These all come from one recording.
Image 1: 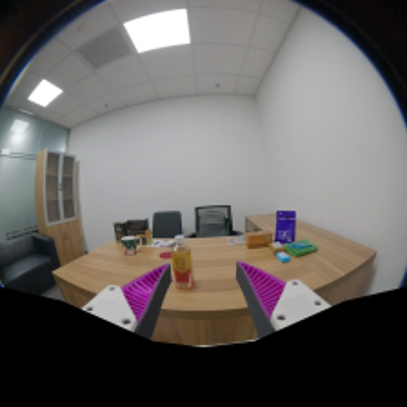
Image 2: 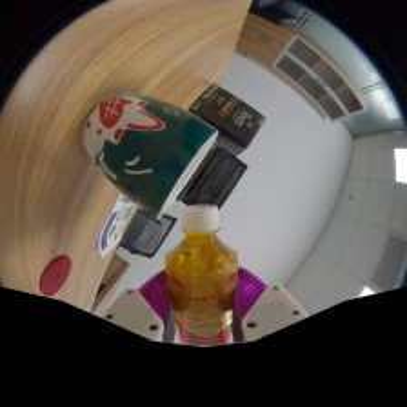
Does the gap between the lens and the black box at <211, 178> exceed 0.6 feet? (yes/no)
Yes.

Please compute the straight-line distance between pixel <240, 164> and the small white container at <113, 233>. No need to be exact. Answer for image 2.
1 foot.

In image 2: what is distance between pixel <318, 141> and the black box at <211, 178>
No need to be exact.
7 feet.

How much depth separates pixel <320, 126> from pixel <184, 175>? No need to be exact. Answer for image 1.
4 feet.

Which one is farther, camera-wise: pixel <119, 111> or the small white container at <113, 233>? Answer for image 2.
The small white container at <113, 233>.

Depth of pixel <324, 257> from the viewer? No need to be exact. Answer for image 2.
5 feet.

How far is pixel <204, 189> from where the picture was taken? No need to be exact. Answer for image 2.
1 foot.

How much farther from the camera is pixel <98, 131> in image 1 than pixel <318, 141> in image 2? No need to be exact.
2 feet.

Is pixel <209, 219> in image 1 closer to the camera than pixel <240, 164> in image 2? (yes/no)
No.

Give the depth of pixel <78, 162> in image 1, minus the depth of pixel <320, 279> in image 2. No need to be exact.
3 feet.

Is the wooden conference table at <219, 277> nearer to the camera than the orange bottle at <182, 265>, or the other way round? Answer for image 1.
The orange bottle.

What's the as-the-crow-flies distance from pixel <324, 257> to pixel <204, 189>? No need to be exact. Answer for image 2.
7 feet.

